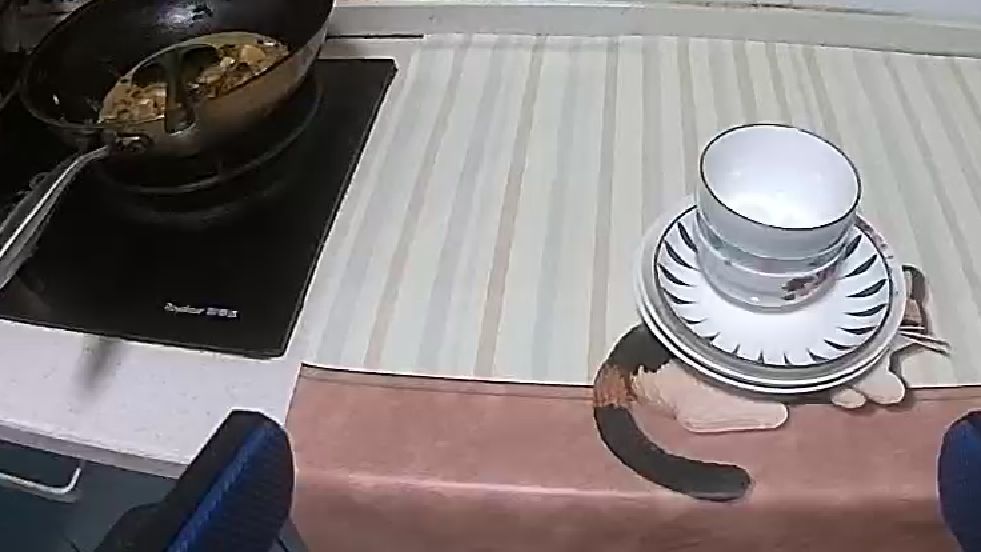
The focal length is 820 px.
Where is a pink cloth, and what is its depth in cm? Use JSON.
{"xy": [460, 507], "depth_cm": 51.4}
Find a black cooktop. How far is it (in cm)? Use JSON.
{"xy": [208, 266], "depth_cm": 64.0}
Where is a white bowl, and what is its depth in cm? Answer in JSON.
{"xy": [779, 187], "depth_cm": 60.3}
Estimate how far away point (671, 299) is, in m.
0.598
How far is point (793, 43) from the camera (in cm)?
93.2
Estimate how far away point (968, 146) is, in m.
0.801
